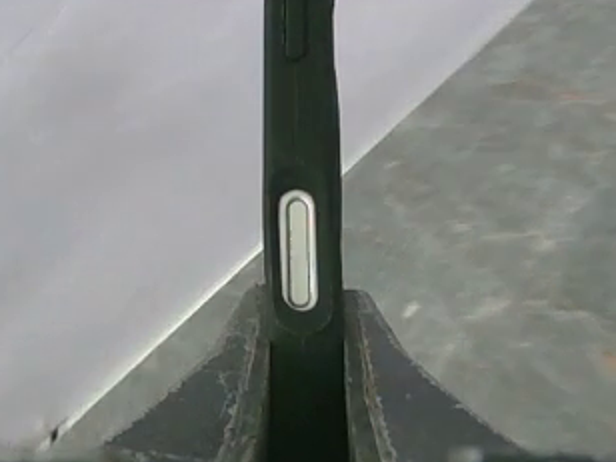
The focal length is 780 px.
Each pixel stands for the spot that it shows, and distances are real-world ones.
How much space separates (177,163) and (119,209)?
58mm

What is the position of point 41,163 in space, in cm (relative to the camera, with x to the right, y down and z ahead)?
(-19.6, -5.0, 57.5)

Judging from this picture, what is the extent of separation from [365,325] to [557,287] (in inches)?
11.57

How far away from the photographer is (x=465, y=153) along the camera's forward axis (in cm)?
49.5

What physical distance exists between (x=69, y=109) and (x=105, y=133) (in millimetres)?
31

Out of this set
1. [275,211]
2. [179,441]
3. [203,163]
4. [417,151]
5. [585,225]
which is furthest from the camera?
[203,163]

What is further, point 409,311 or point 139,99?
point 139,99

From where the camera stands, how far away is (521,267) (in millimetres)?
415

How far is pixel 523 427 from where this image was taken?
36.0 centimetres

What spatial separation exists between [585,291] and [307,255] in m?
0.299

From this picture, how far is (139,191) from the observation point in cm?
60.9

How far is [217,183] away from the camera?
0.622 metres

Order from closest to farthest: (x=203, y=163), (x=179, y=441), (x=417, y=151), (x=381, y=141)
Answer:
(x=179, y=441) → (x=417, y=151) → (x=381, y=141) → (x=203, y=163)

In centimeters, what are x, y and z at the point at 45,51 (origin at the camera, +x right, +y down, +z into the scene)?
(-18.1, -12.4, 53.5)

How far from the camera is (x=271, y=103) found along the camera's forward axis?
125mm

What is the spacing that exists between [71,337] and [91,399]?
58mm

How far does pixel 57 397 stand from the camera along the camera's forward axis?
0.686m

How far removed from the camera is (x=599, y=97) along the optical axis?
0.448 meters

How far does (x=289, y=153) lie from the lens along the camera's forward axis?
4.77 inches

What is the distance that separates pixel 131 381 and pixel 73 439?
0.063 metres

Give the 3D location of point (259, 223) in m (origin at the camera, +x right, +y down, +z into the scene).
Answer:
(-0.040, -0.007, 0.650)

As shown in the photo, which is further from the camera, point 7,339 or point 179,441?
point 7,339
